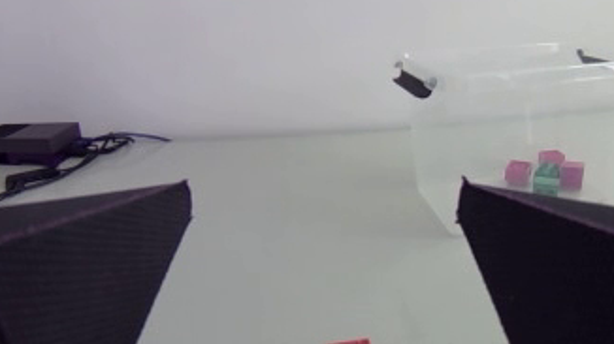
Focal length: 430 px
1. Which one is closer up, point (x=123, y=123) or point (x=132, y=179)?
point (x=132, y=179)
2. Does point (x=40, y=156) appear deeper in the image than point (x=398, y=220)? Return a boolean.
true
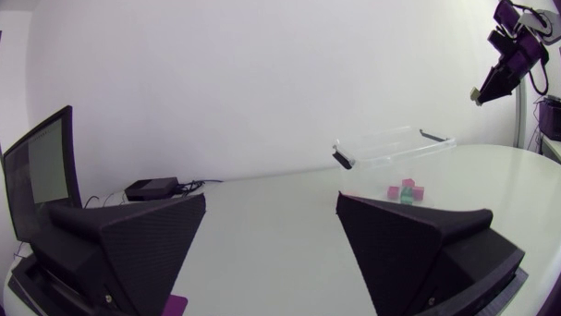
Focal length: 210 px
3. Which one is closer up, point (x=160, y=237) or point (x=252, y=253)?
point (x=160, y=237)
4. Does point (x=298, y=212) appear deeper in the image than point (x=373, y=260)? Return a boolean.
true
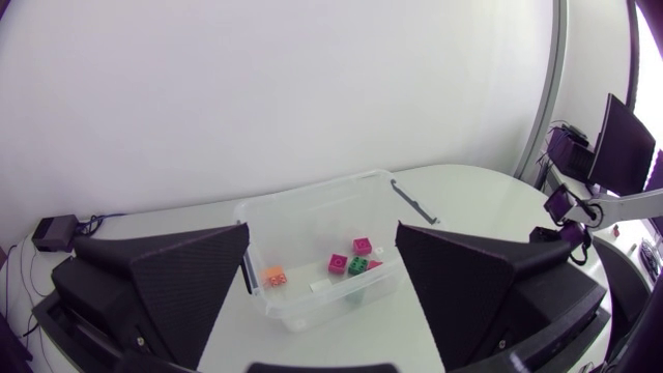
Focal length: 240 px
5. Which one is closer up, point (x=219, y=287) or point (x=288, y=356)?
point (x=219, y=287)
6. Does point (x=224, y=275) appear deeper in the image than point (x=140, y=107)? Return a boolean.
false
